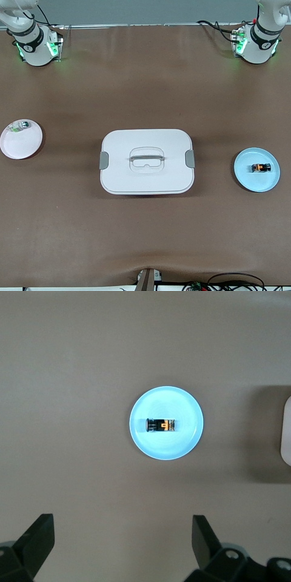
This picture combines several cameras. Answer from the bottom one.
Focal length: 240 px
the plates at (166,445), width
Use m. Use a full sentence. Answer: The real width of the plates at (166,445) is roughly 0.188 metres.
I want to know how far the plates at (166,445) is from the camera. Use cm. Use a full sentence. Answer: In camera coordinates, the plates at (166,445) has a depth of 61.0 centimetres.
